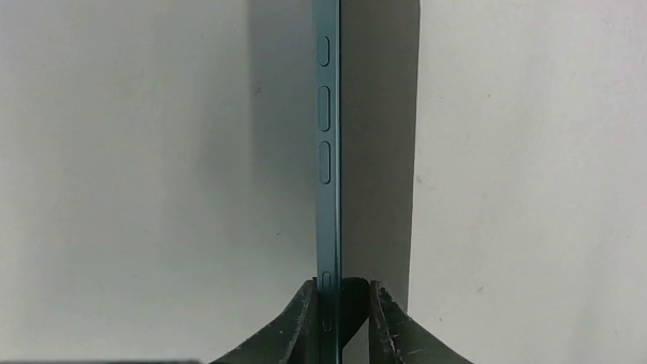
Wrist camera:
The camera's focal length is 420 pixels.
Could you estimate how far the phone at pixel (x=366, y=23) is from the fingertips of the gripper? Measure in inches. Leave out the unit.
3.5
